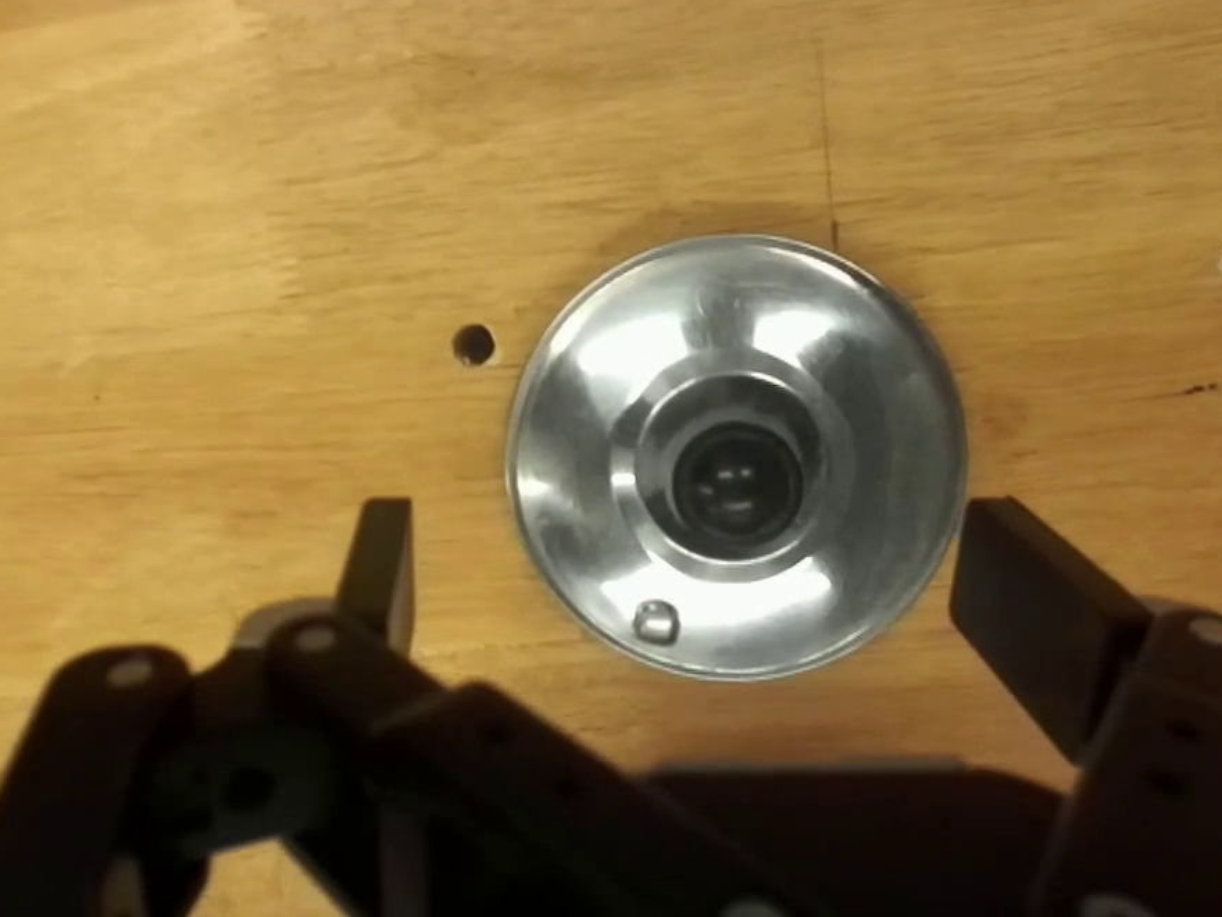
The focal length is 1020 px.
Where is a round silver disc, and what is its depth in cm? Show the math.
Pixel: (738, 428)
Opposite edges: (507, 457), (965, 457)
Size in the image = 965 - 507 = 458 px
True size ≈ 9.5 cm
Depth = focal length * true size / size in the image = 1020 * 9.5 / 458 = 21.2 cm
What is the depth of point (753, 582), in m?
0.21
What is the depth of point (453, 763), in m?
0.09
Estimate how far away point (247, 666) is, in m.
0.12
